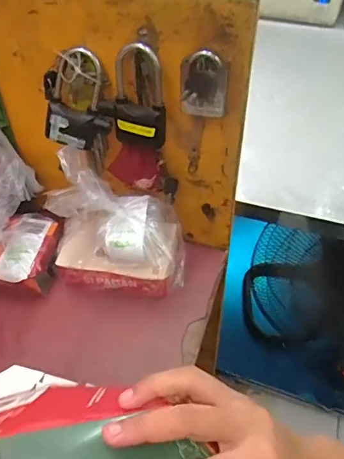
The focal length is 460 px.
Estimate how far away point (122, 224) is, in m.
0.645
